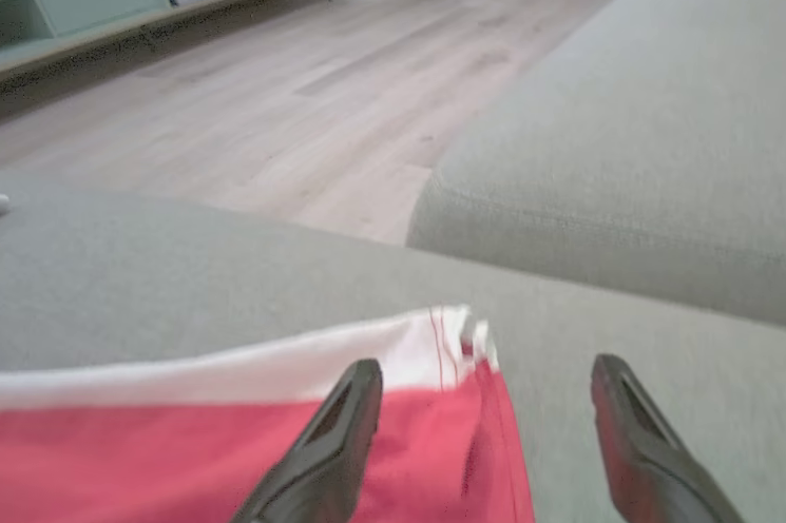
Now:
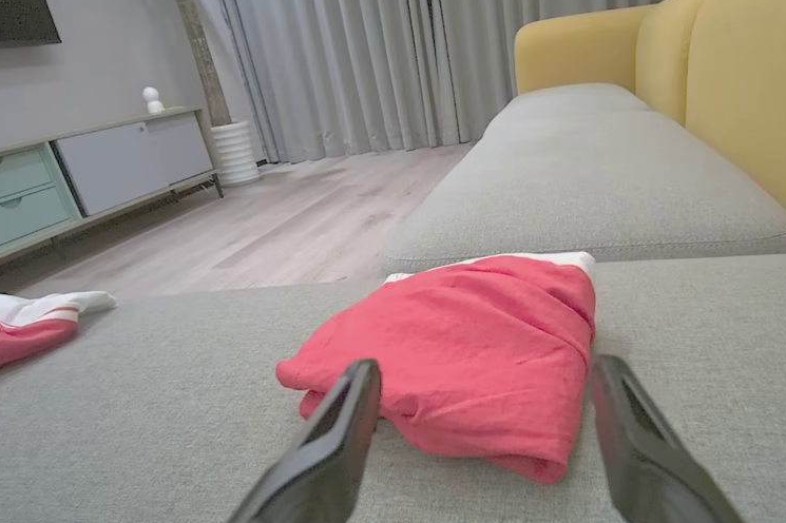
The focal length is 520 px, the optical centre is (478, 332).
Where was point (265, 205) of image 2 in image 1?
[371, 18]
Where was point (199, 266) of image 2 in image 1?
[281, 88]
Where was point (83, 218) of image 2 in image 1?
[173, 8]
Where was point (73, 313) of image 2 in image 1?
out of view
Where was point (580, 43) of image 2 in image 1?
out of view
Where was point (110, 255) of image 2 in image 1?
[198, 55]
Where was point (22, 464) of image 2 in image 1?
out of view
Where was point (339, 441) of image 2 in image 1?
on the gripper
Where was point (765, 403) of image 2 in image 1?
out of view
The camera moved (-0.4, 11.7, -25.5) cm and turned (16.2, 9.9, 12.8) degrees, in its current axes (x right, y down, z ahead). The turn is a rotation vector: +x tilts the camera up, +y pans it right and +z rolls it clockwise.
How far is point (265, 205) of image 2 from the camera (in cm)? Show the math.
Same point in image 1: (371, 18)
Lens distortion: small
Without the rotation = (371, 18) rotated by (-16.2, -9.9, -12.8) degrees = (242, 219)
Parallax in x = 242 - 265 = -23 px
Pixels from centre = 242 - 478 = -236 px
Depth = (focal length × move right - pixels from centre × move ahead) / parallax = (520 × (-0.4) - (-236) × (-25.5)) / (-23) = (-208 - 6018) / (-23) = -6226 / (-23) = 270.7 cm
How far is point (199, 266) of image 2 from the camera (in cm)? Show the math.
Same point in image 1: (281, 88)
Lens distortion: small
Without the rotation = (281, 88) rotated by (-16.2, -9.9, -12.8) degrees = (155, 294)
Parallax in x = 155 - 199 = -44 px
Pixels from centre = 155 - 478 = -323 px
Depth = (focal length × move right - pixels from centre × move ahead) / parallax = (520 × (-0.4) - (-323) × (-25.5)) / (-44) = (-208 - 8236.5) / (-44) = -8444.5 / (-44) = 191.9 cm
